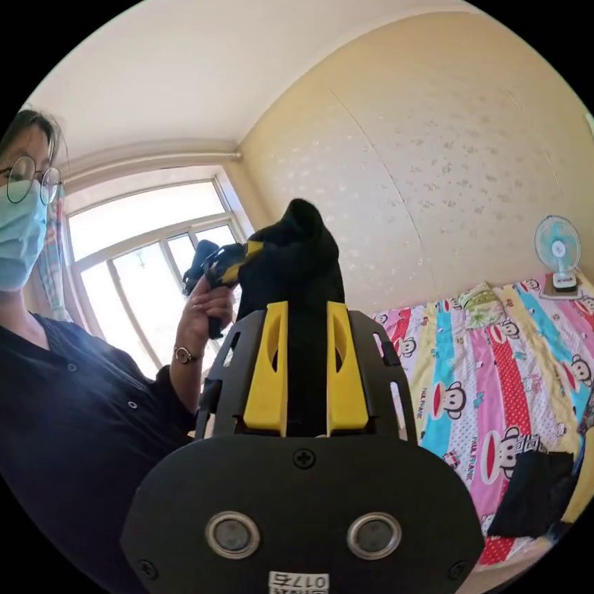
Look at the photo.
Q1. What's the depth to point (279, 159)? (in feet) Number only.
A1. 6.4

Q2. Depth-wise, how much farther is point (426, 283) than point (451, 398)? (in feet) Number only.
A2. 3.0

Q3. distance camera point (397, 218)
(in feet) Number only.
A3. 4.9

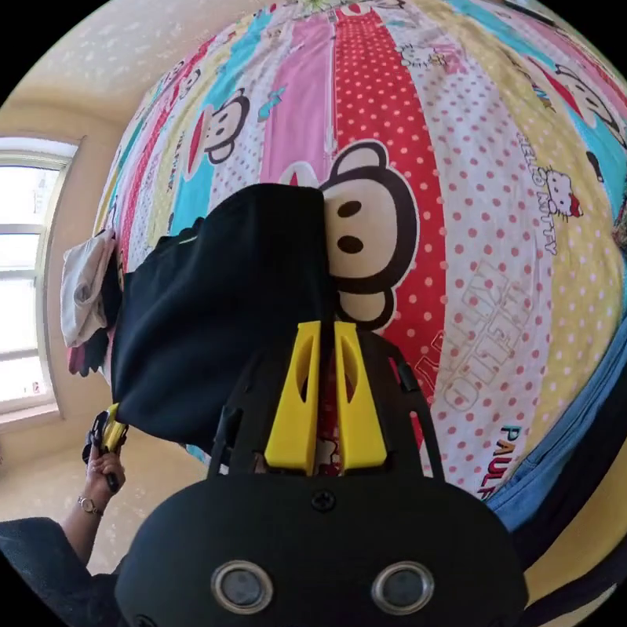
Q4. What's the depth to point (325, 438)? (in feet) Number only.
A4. 0.7

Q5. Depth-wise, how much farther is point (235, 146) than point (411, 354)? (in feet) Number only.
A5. 0.4

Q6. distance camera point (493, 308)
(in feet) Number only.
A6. 0.6

